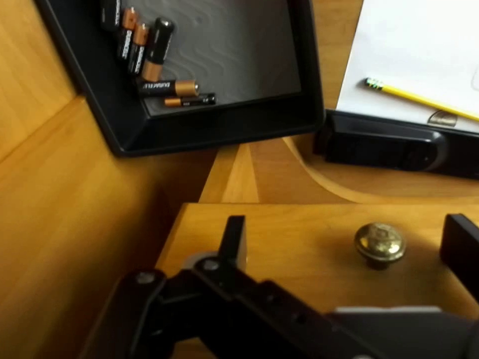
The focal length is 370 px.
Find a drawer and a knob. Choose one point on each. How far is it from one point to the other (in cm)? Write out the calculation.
Drawer: pixel (294, 237), depth: about 18.0 cm
Knob: pixel (379, 243), depth: about 15.9 cm
Difference across the image: about 3.6 cm
Depth difference = 18.0 - 15.9 = 2.1 cm
Total distance = sqrt(difference across the image^2 + depth difference^2) = sqrt(3.6^2 + 2.1^2) = 4.2 cm
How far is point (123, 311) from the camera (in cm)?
9.4
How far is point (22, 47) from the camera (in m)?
0.23
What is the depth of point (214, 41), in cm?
28.1
